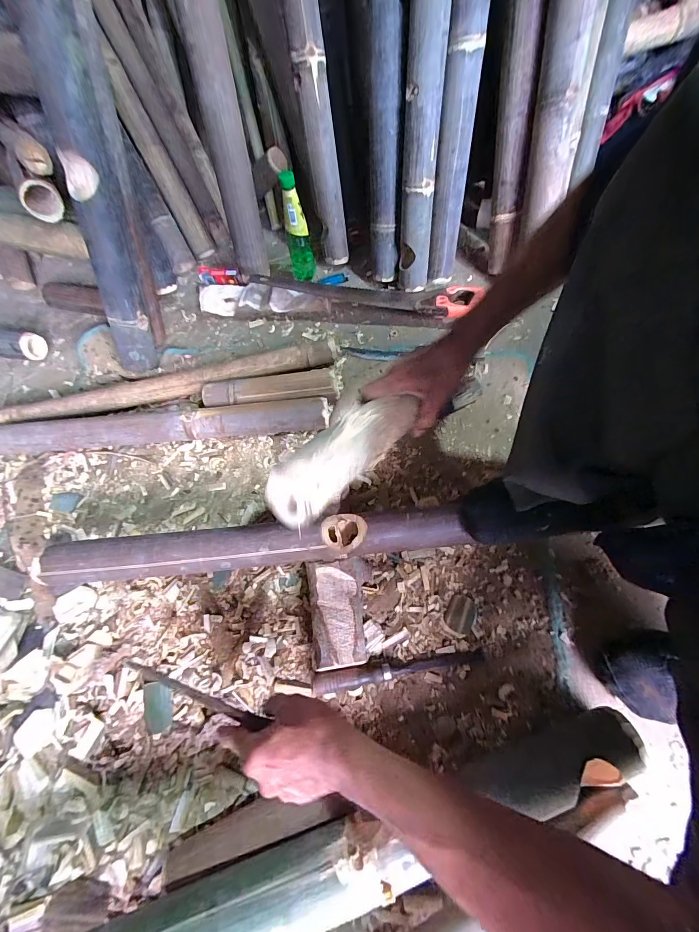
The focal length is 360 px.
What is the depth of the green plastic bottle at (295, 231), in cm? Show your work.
Endpoints: (285, 169), (306, 281)
True size ~ 25.6 cm
Size in pixels = sqrt((306 - 285)**2 + (281 - 169)**2) = 114 px
Distance = focal length * true size / size in pixels = 360 * 25.6 / 114 = 80.8 cm
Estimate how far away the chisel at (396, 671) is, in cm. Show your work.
Endpoints: (312, 685), (482, 652)
True size ~ 24.1 cm
Size in pixels = sqrt((482 - 312)**2 + (685 - 652)**2) = 173 px
Distance = focal length * true size / size in pixels = 360 * 24.1 / 173 = 50.2 cm
